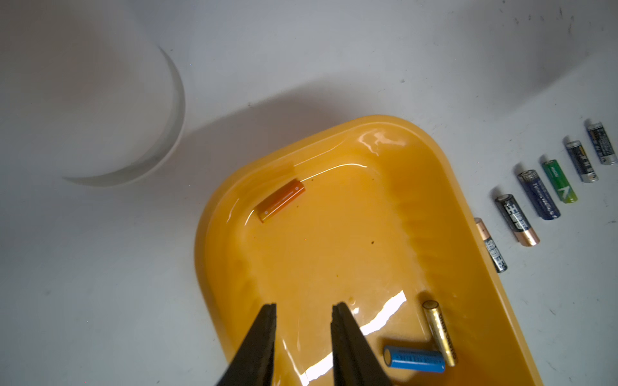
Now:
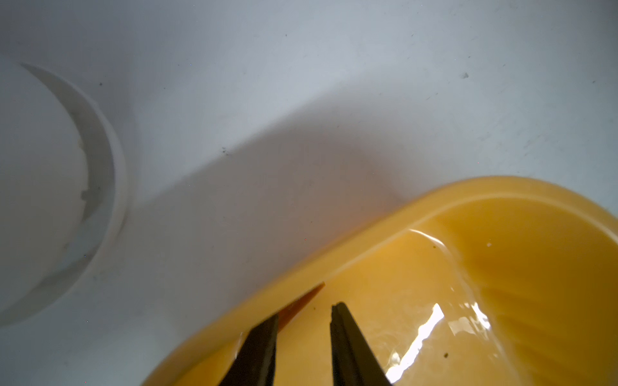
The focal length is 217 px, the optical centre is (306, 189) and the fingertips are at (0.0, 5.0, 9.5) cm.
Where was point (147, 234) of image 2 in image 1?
[196, 148]
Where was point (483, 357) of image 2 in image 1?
[394, 246]
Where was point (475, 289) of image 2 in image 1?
[391, 205]
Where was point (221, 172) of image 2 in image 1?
[246, 117]
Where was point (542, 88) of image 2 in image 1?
[447, 96]
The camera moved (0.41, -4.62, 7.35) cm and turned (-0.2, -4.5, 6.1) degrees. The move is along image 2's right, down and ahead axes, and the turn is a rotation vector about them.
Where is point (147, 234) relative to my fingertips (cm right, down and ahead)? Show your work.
In image 1: (196, 148)
Lens distortion: small, but non-square pixels can throw off triangulation
Depth by eye ~ 11.8 cm
Right of the camera ~ -8.6 cm
Down from the camera ~ 2.3 cm
From the fingertips = (right, down, depth) - fingertips = (-8.6, 2.3, 11.8) - (0.0, 5.0, 9.5) = (-8.6, -2.7, 2.3) cm
Between the fingers? no
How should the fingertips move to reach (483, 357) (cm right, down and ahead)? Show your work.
In image 1: (394, 246)
Lens distortion: small
Corrected for the turn = (394, 246) rotated by (0.2, 4.5, -6.1) degrees = (420, 236)
Disparity in y = 236 - 357 = -121 px
Pixels from centre = 236 - 189 = 47 px
Depth = (focal length * move down - pixels from centre * move ahead) / disparity = (217 * (-4.62) - 47 * 7.35) / (-121) = (-1002.54 - 345.45) / (-121) = -1347.99 / (-121) = 11.1 cm
Right of the camera ~ 9.1 cm
Down from the camera ~ 8.1 cm
From the fingertips = (right, down, depth) - fingertips = (9.1, 8.1, 11.1) - (0.0, 5.0, 9.5) = (9.1, 3.1, 1.6) cm
Between the fingers? no
